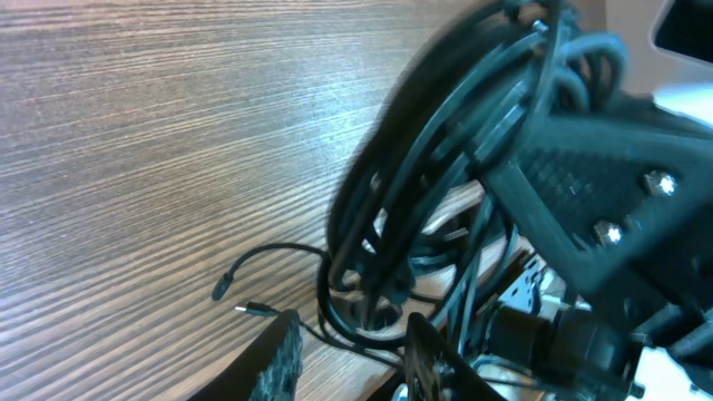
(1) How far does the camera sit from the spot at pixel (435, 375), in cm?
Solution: The camera is separated from the spot at pixel (435, 375) by 6.5 cm.
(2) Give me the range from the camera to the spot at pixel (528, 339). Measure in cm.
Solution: The spot at pixel (528, 339) sits 38.3 cm from the camera.
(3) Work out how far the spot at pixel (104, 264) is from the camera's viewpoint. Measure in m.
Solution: The depth of the spot at pixel (104, 264) is 0.206 m.
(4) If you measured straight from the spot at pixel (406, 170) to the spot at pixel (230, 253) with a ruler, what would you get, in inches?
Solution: The 3D distance between the spot at pixel (406, 170) and the spot at pixel (230, 253) comes to 7.4 in.
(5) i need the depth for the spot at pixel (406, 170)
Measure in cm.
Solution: The spot at pixel (406, 170) has a depth from the camera of 10.3 cm.
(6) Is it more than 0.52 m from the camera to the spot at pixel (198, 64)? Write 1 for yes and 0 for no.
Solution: 0
